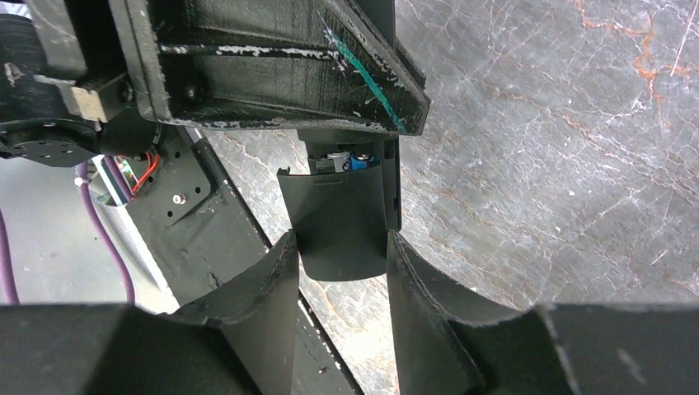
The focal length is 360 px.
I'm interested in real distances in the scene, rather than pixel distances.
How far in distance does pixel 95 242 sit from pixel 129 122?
16.3 cm

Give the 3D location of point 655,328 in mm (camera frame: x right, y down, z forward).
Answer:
(28, 12, 32)

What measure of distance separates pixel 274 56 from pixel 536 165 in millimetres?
214

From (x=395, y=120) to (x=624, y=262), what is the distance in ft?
0.719

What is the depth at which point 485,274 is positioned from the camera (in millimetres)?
263

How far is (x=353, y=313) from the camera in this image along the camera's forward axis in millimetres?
295

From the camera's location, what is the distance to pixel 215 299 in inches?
3.08

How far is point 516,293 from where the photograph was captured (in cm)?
25.7

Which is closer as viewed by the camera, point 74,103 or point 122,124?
point 74,103

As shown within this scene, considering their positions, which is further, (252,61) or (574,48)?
(574,48)

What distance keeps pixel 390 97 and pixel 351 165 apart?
1.29 inches

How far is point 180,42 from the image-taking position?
0.309 ft

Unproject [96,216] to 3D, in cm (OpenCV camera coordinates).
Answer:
(-26.1, 2.0, 36.7)

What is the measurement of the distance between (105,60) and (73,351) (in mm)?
90

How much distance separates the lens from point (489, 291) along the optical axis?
262 millimetres

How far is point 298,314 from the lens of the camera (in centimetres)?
31.0

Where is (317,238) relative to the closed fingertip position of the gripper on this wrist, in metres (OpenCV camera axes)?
(-0.011, -0.001, -0.005)

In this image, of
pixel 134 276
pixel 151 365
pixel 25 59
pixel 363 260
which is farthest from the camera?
pixel 134 276

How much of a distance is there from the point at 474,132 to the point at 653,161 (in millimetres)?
113

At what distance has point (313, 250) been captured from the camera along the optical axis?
148mm

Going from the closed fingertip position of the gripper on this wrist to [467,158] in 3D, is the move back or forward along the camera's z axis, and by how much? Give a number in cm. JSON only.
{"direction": "forward", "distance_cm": 11.3}

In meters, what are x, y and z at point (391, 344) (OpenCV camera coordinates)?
(0.036, 0.118, 0.286)

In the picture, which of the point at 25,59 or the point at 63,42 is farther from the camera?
the point at 25,59

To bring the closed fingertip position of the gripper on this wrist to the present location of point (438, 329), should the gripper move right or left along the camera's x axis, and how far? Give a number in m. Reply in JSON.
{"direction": "right", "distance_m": 0.017}

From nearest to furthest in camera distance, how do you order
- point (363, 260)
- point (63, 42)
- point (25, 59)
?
point (63, 42)
point (363, 260)
point (25, 59)

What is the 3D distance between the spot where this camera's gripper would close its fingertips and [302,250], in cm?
1.8

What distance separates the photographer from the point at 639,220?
23.2 centimetres
